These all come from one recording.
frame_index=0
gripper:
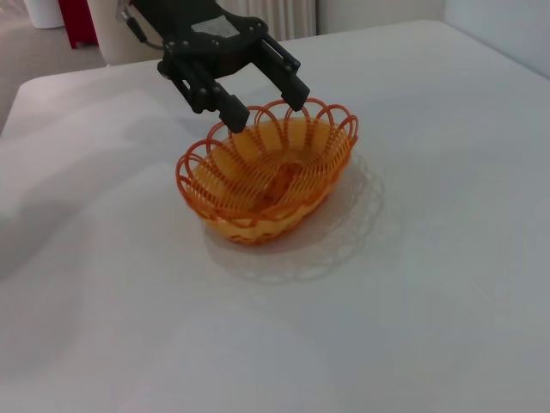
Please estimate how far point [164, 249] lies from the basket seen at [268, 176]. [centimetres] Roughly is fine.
11 cm

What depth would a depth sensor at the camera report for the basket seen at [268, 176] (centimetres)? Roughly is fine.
44 cm

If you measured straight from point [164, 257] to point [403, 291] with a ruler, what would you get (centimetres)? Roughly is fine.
17 cm

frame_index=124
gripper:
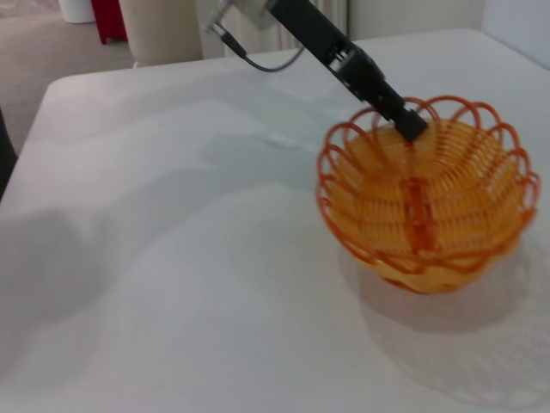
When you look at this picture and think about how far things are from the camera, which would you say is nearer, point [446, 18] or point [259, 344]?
Point [259, 344]

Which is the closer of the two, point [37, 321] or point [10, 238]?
Point [37, 321]

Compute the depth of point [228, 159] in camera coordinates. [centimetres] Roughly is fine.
49 cm

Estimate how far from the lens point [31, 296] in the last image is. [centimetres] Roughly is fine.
35 cm

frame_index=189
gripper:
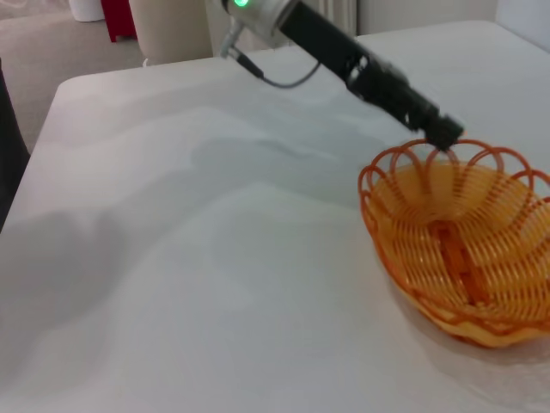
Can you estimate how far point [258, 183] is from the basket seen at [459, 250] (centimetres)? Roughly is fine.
18 cm

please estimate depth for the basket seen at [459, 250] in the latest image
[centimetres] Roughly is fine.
35 cm

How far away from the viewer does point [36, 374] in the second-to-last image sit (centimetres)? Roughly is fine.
30 cm

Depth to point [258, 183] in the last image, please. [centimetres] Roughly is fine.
45 cm

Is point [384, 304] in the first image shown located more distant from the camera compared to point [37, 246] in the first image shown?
No

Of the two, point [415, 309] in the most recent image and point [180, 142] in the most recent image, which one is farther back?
Point [180, 142] in the most recent image

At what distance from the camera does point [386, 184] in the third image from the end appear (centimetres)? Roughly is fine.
43 cm

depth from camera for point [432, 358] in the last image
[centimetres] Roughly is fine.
29 cm

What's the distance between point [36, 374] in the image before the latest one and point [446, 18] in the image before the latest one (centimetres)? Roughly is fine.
83 cm

